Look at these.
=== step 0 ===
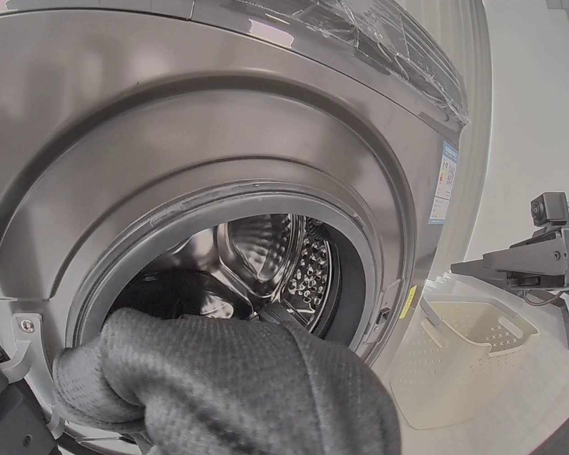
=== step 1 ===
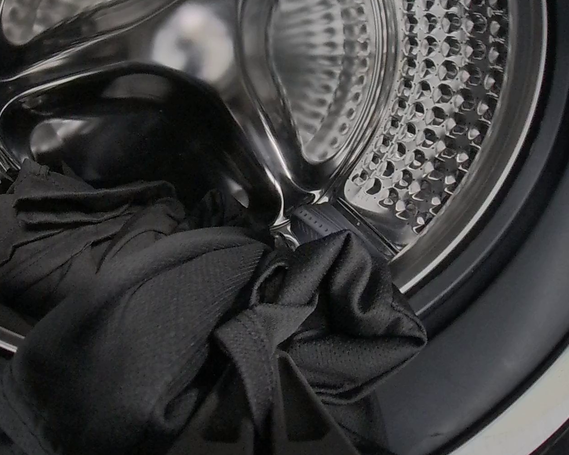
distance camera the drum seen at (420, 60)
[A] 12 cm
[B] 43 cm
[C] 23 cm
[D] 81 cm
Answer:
[C] 23 cm
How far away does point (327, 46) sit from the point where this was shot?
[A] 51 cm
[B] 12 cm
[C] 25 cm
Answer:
[C] 25 cm
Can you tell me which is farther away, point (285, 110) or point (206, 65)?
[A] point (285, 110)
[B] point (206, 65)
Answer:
[A] point (285, 110)
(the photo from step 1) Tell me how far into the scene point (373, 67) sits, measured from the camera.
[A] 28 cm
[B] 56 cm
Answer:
[A] 28 cm
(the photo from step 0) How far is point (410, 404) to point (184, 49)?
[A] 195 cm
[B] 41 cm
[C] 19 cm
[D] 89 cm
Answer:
[D] 89 cm
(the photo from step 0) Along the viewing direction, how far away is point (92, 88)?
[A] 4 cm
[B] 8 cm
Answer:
[B] 8 cm
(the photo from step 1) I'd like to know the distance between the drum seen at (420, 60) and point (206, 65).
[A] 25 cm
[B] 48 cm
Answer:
[A] 25 cm
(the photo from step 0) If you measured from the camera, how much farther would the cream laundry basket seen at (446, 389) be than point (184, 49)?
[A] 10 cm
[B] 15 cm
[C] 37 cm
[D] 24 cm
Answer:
[C] 37 cm
